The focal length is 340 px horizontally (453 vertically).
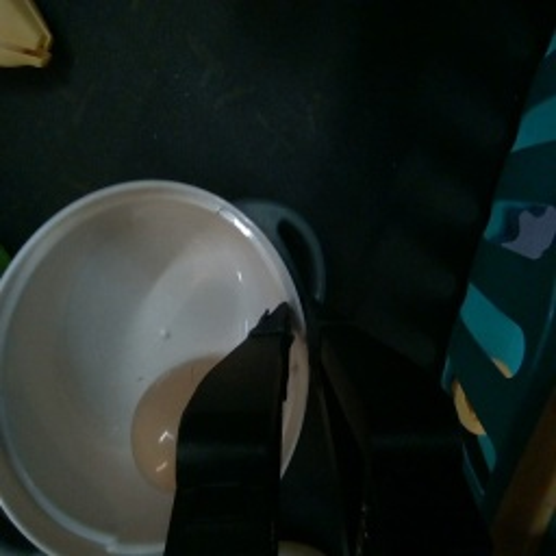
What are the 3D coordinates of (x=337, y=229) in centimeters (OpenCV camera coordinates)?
(3.0, -1.8, 17.8)

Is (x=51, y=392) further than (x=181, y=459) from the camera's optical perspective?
Yes

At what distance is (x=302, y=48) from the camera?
163 millimetres

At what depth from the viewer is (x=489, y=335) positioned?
143 mm

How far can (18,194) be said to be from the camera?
0.559ft

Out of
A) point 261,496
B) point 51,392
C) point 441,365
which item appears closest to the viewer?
point 261,496

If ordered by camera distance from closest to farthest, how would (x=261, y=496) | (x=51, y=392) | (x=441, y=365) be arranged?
(x=261, y=496)
(x=51, y=392)
(x=441, y=365)

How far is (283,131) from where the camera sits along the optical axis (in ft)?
0.56

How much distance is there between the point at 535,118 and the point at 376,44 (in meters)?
0.08

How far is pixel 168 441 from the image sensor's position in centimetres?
14.7

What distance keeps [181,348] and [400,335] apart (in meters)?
0.12

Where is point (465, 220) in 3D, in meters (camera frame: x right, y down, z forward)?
(0.098, -0.022, 0.178)

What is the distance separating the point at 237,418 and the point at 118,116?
0.14m

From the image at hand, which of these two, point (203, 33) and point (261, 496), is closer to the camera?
point (261, 496)

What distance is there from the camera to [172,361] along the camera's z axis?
0.15 metres

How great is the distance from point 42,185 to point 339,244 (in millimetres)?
153

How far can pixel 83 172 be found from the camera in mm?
170

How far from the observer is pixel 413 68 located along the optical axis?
6.52 inches

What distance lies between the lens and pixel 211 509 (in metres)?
0.07

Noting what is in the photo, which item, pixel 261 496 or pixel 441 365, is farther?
pixel 441 365

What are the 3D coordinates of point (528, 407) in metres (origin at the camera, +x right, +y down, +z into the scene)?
(0.080, 0.032, 0.109)

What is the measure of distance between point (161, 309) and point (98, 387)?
37mm

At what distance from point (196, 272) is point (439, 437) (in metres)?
0.11
